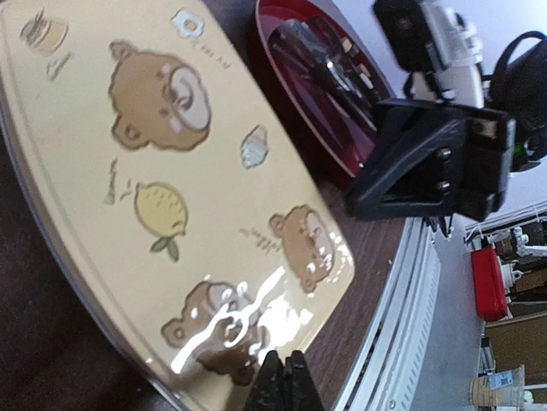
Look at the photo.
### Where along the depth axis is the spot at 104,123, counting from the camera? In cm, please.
8.1 centimetres

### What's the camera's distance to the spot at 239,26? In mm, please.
238 millimetres

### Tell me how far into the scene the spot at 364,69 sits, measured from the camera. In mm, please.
400 millimetres

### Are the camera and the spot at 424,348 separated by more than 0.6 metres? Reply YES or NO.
NO

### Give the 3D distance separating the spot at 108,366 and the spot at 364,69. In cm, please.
46.8 centimetres

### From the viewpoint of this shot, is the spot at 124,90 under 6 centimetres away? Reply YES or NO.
NO

